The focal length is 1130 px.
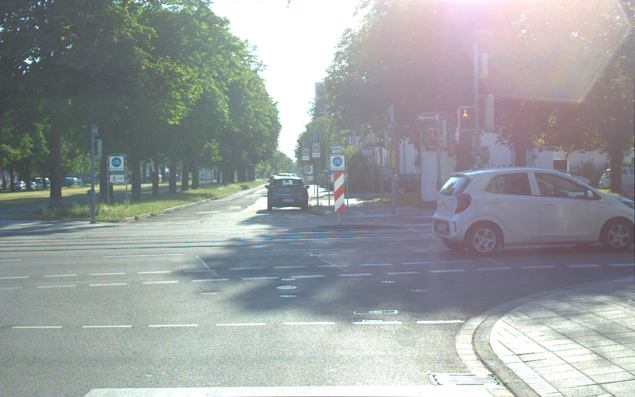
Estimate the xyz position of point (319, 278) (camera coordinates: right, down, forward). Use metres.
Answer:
(0.06, 1.18, 16.03)

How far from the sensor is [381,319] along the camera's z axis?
12085mm

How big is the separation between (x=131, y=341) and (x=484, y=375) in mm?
3442

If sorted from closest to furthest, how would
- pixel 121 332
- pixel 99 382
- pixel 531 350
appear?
1. pixel 99 382
2. pixel 531 350
3. pixel 121 332

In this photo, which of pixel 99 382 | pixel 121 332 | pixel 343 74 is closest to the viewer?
pixel 99 382

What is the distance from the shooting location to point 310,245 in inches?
852

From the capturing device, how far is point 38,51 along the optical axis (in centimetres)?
4020

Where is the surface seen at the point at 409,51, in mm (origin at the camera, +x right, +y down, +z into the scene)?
(3429, -5171, 41178)

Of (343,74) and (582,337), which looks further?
(343,74)

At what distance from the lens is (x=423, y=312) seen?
41.2ft

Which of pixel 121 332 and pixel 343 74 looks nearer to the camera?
pixel 121 332

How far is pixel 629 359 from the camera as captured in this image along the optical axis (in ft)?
29.4

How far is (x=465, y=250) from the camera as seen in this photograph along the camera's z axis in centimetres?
1875

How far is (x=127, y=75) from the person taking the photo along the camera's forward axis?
4297 cm

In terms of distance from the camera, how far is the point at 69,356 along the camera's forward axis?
9.63 meters

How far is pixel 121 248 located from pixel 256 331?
10.9 metres

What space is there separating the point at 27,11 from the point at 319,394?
1497 inches

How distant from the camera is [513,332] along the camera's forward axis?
1097 cm

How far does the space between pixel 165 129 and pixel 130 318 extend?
53056 millimetres

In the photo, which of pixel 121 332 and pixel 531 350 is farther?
pixel 121 332

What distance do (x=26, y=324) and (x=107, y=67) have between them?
29.5 m

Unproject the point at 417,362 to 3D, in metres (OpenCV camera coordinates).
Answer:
(0.85, 1.39, 9.43)

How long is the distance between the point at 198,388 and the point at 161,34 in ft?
142
